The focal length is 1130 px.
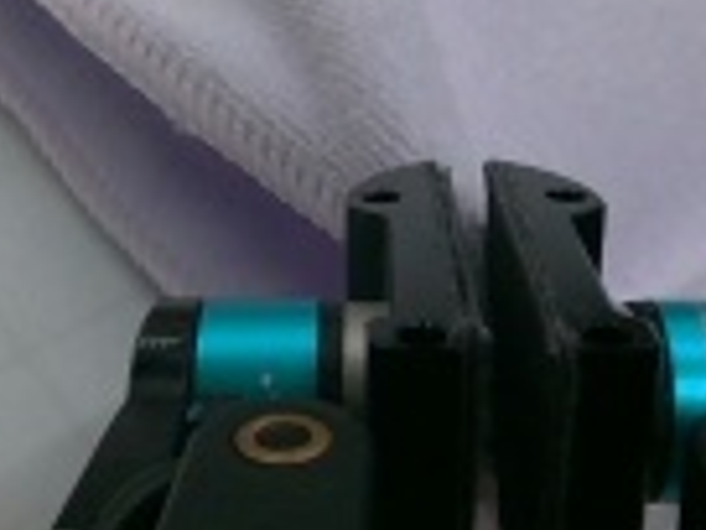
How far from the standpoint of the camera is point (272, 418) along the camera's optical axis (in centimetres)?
7.4

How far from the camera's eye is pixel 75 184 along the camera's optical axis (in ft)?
0.467

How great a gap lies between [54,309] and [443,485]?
0.226ft

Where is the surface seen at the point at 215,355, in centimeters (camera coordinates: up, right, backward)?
(-0.7, -1.0, -8.3)

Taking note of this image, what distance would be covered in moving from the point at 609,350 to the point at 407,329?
15 millimetres

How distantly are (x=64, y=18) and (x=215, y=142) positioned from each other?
0.088 ft

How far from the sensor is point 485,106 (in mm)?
176

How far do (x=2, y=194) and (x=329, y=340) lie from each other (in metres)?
0.074

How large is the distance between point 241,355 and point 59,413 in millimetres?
53

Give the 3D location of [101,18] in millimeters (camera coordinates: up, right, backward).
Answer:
(32, -33, -146)

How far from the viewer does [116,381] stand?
133 mm

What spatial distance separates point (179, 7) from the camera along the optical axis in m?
0.156

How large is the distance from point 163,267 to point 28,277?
0.054 ft

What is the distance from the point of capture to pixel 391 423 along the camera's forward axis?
3.21 inches

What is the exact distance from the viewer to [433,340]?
0.082m

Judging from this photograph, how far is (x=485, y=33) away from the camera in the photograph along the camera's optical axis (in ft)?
0.612

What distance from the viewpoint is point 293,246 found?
0.479 feet

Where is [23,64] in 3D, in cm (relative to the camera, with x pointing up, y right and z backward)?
(2.7, -4.4, -15.1)
